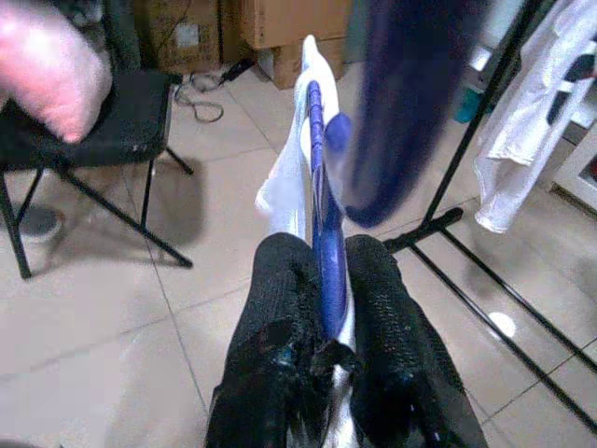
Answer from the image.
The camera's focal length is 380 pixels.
### camera-to-spot at x=208, y=228 minus camera-to-purple bar at x=326, y=253 (inches)? Use a full sentence.
Taking the purple bar at x=326, y=253 as the reference, the spot at x=208, y=228 is farther away by 41.4 inches.

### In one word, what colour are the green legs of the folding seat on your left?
Black

### Looking at this photo, what's the depth of the spot at x=223, y=392 (inches)? Use a full sentence.
The spot at x=223, y=392 sits 2.3 inches from the camera.

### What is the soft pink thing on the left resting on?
The soft pink thing is on the seat of the folding chair.

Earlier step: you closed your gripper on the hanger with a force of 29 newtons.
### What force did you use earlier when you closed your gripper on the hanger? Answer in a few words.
29 newtons

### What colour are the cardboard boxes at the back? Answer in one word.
Brown

### i need the depth for the spot at x=145, y=139
Use inches. Use a full sentence.
From the look of it, the spot at x=145, y=139 is 32.4 inches from the camera.

